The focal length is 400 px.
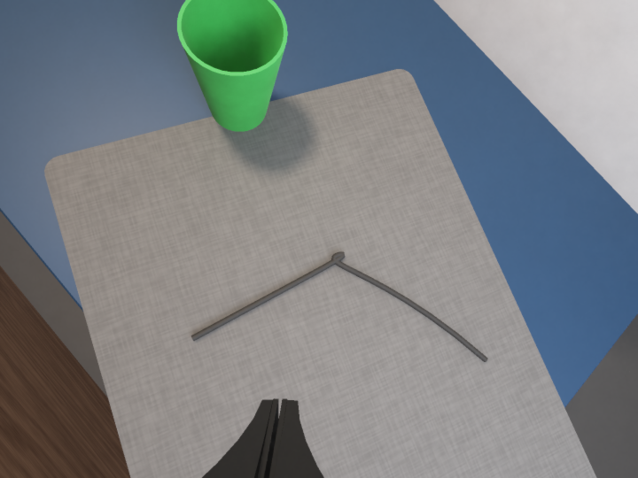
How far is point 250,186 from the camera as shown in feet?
1.327

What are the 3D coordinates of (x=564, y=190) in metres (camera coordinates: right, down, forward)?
(0.288, -0.056, 0.466)

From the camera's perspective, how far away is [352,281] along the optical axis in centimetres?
40.0

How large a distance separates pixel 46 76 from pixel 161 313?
266 millimetres

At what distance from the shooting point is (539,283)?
434mm

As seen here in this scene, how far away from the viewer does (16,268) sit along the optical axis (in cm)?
117.2

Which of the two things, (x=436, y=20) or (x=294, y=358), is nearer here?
(x=294, y=358)

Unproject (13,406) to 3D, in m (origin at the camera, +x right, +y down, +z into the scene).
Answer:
(-0.581, 0.319, 0.757)

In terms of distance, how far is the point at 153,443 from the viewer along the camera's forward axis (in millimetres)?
341

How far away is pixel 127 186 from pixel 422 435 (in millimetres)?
370

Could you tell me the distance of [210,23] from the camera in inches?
13.59

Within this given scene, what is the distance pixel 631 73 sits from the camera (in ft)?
1.771

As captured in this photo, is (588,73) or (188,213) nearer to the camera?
(188,213)

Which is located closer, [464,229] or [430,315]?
[430,315]

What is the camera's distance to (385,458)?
1.207 ft

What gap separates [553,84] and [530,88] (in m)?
0.040

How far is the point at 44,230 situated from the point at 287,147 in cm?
24.2
